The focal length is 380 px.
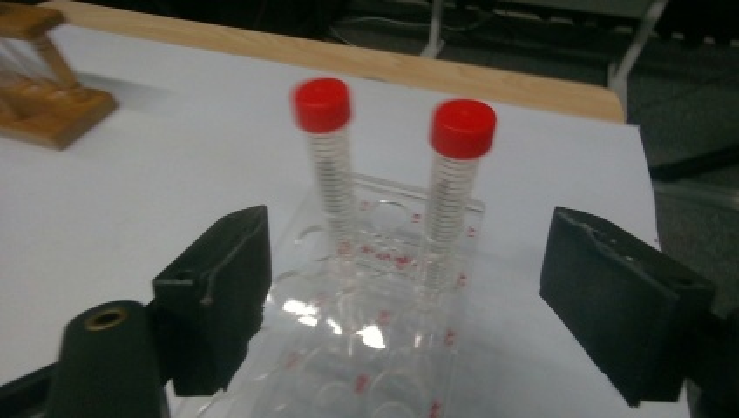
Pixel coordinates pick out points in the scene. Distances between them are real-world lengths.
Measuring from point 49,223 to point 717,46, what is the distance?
7.725ft

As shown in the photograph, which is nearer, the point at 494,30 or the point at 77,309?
the point at 77,309

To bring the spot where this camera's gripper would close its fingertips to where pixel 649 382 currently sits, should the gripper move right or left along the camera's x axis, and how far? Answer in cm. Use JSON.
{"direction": "right", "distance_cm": 4.2}

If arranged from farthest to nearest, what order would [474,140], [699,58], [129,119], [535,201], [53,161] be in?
[699,58] → [129,119] → [53,161] → [535,201] → [474,140]

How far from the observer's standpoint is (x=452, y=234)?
153mm

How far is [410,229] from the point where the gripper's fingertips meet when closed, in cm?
13.9

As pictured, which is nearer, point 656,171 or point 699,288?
point 699,288

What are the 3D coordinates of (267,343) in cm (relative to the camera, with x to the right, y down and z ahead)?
(-5.4, 7.1, 20.1)

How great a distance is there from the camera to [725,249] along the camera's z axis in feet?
3.17

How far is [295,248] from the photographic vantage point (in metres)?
0.24

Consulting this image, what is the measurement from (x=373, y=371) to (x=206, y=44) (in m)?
0.46

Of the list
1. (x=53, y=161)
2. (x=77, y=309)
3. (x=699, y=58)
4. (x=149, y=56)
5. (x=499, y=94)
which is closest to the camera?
(x=77, y=309)

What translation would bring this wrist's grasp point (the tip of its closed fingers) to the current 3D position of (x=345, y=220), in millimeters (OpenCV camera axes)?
(-19, -4, 56)

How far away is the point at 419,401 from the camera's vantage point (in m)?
0.18

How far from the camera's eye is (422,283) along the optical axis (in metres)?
0.21

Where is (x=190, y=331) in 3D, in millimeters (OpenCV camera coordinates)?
(-31, 21, 66)

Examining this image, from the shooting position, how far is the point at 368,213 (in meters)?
0.26

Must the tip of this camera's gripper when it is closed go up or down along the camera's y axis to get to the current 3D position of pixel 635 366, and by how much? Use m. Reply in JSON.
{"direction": "down", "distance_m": 0.021}

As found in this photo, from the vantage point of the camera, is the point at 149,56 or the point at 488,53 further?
the point at 488,53

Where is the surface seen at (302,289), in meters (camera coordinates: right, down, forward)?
(-0.038, 0.047, 0.222)

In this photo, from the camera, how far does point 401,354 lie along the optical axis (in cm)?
19.2

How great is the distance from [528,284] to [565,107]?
23.2 centimetres

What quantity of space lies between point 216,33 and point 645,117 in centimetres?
144.5

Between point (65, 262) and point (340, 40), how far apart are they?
171.3 centimetres

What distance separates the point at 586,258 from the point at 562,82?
1.272 ft

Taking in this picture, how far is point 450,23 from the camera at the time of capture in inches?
69.72

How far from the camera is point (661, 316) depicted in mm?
64
